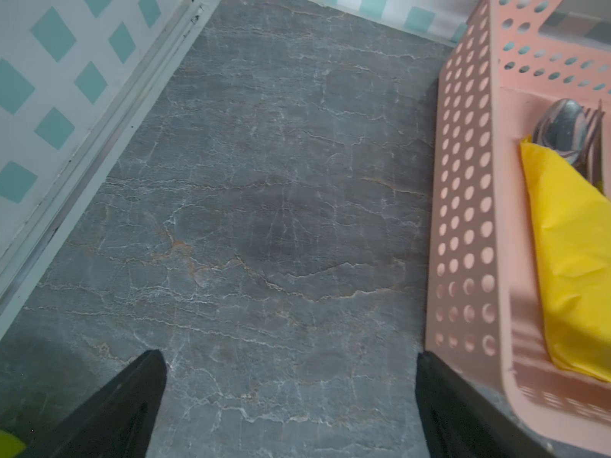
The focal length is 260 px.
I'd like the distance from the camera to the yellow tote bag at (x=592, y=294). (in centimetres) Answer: 18.7
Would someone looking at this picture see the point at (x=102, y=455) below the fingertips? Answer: yes
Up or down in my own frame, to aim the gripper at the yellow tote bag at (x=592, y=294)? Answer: down
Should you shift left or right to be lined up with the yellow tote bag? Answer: right
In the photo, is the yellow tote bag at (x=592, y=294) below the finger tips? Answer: no
